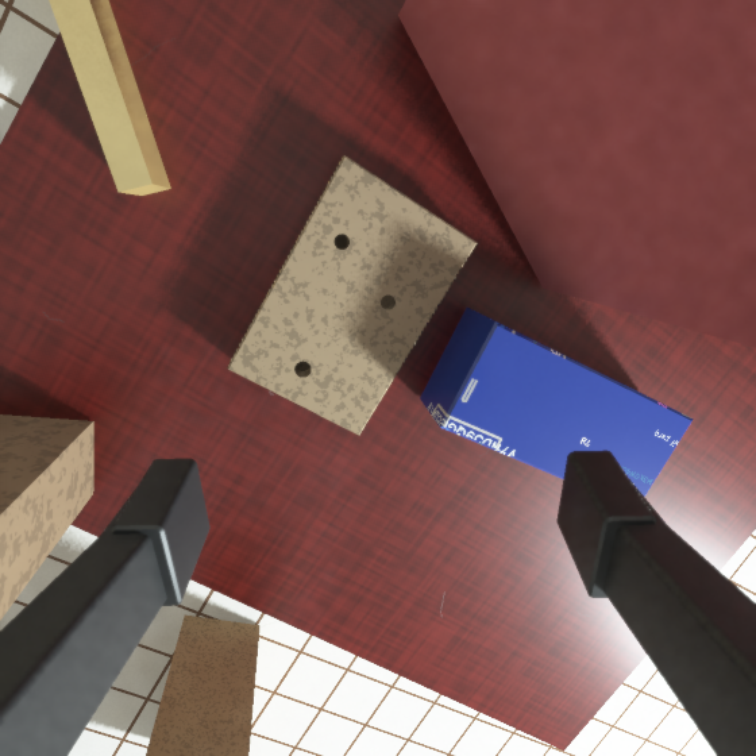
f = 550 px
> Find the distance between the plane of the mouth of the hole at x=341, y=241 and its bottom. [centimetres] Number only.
0.8
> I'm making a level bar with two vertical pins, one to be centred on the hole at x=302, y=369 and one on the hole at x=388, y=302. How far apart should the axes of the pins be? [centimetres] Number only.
3.2
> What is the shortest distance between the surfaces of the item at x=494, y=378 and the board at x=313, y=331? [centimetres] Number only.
1.1
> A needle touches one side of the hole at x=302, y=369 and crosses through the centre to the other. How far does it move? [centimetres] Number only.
0.5
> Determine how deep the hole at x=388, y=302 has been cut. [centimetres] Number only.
0.4
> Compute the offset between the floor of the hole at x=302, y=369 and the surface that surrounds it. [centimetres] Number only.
0.7
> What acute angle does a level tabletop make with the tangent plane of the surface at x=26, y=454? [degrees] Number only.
90
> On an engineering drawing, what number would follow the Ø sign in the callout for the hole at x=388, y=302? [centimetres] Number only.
0.4
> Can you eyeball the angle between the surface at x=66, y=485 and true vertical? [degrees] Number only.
0
